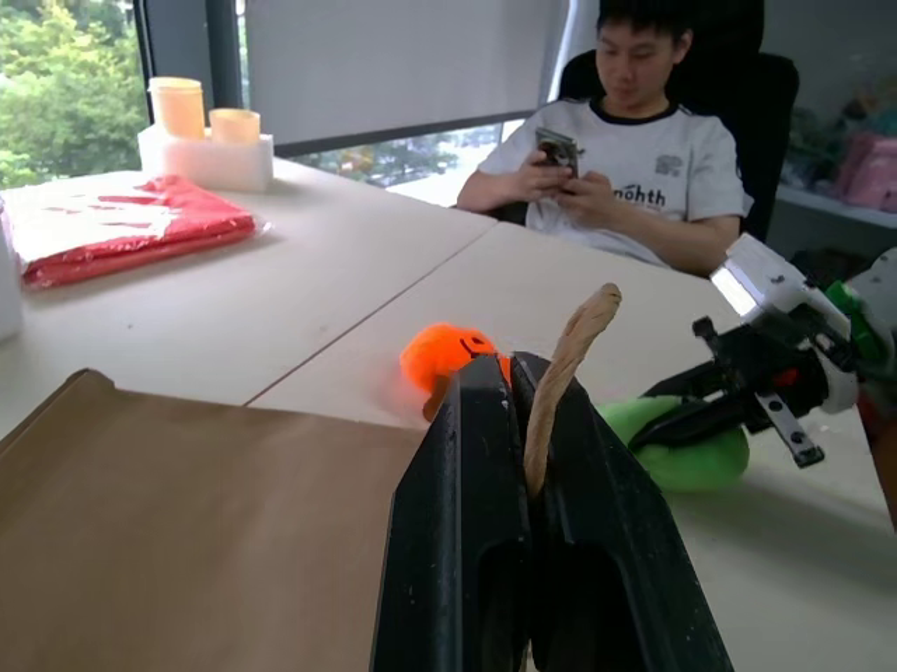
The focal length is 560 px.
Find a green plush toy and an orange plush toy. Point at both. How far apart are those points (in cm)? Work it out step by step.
Green plush toy: at (708, 465), depth ≈ 31.4 cm
Orange plush toy: at (440, 350), depth ≈ 36.3 cm
Gap in the image plane ≈ 16.6 cm
Depth gap = 36.3 - 31.4 = 4.9 cm
Distance = √(gap in the image plane² + depth gap²) = √(16.6² + 4.9²) = 17.3 cm
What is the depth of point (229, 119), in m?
0.678
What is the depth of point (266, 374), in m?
0.388
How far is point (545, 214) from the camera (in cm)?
106.1
